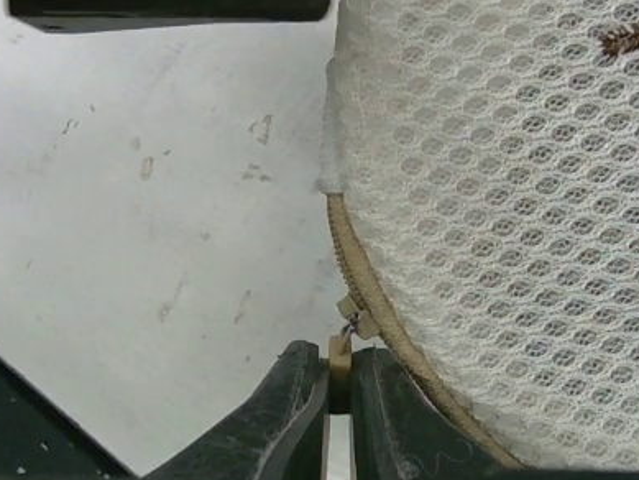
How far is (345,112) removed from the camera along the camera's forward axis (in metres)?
0.160

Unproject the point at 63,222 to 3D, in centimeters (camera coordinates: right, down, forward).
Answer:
(-12.0, -0.8, 34.3)

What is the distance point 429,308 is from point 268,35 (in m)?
0.216

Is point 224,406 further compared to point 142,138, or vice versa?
point 142,138

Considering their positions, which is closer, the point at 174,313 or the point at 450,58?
the point at 450,58

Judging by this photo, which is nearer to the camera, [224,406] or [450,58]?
[450,58]

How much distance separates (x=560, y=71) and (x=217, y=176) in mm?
188

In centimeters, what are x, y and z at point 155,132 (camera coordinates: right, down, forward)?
(-7.6, -5.0, 33.8)

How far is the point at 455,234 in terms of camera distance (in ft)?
0.499

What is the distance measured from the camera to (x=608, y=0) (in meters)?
0.149

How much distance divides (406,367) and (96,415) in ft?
0.657

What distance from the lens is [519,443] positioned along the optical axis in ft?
0.462

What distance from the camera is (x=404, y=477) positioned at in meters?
0.078

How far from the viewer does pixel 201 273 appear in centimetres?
29.8

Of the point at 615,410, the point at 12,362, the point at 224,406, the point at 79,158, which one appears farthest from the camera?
the point at 79,158

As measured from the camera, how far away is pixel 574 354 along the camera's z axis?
0.477 ft

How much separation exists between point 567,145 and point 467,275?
0.035m

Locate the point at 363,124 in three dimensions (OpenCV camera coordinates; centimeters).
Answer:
(1.0, -2.5, 15.8)

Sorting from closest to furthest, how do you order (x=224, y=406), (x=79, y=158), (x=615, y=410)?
(x=615, y=410)
(x=224, y=406)
(x=79, y=158)

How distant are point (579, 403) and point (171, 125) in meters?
0.242

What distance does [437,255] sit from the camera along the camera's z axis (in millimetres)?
151

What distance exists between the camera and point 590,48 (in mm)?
149
